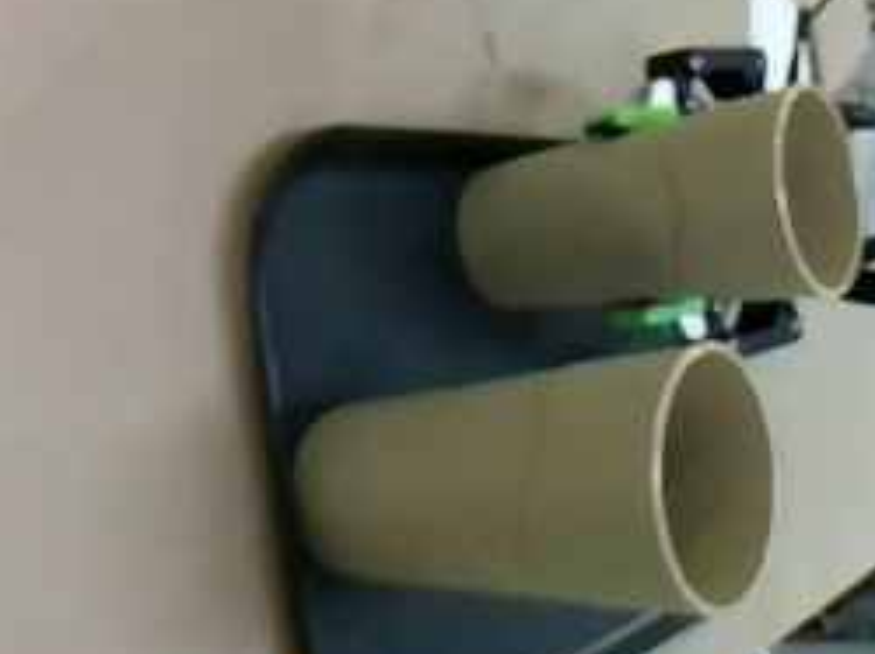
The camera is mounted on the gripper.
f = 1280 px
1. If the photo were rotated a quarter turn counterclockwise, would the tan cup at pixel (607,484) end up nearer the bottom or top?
top
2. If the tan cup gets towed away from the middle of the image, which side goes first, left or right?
right
